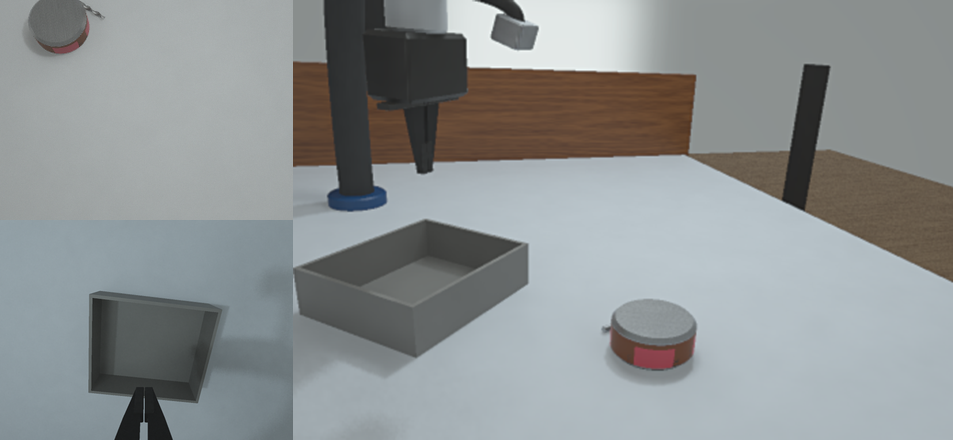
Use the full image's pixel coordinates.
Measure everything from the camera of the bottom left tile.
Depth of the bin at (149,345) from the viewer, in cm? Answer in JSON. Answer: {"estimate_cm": 29.9}
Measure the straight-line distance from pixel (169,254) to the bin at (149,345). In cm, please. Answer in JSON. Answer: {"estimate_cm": 15.4}
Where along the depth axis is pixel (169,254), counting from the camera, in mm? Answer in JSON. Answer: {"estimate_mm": 255}
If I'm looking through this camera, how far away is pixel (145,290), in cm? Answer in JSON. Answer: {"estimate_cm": 27.2}
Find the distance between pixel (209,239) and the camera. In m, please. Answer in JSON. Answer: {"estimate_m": 0.248}
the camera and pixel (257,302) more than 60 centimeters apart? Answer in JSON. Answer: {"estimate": false}
